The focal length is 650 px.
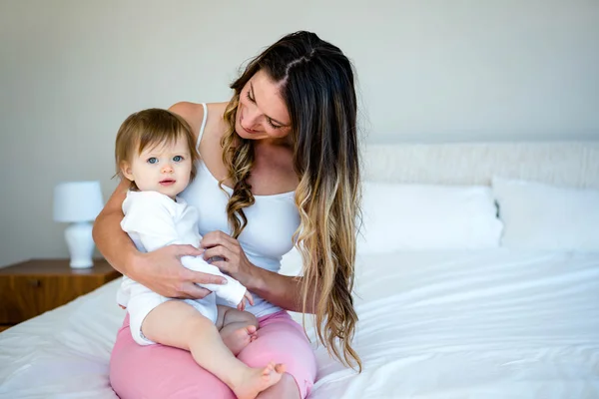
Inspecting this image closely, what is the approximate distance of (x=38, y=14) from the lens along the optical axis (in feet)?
12.0

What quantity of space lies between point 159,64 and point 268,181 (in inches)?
84.7

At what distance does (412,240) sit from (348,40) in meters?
1.16

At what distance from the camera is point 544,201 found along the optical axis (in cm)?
296

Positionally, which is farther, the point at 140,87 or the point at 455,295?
the point at 140,87

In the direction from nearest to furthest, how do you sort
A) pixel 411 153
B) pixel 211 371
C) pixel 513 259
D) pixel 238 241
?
pixel 211 371
pixel 238 241
pixel 513 259
pixel 411 153

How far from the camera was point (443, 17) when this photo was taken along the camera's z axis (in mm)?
3375

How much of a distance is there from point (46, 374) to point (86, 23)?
104 inches

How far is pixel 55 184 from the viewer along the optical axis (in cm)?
373

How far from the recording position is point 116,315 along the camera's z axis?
2.10 m

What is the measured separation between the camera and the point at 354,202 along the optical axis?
1.63 m

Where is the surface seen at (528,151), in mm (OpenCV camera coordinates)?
(1120, -237, 3182)

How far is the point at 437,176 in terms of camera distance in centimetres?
328

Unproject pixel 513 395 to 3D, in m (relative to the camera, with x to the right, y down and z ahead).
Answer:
(0.45, 0.41, 1.36)

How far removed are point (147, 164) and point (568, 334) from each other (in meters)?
1.24

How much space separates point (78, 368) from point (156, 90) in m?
2.34

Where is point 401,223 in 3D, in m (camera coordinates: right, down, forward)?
(0.47, 0.11, 2.98)

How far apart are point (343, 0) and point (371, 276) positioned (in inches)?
62.7

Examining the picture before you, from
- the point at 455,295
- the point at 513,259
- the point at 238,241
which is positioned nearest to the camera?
the point at 238,241

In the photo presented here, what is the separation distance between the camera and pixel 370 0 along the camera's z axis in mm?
3408

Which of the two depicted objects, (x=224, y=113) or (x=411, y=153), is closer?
(x=224, y=113)

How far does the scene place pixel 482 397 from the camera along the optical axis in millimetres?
1345

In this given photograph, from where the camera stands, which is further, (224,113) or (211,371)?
(224,113)
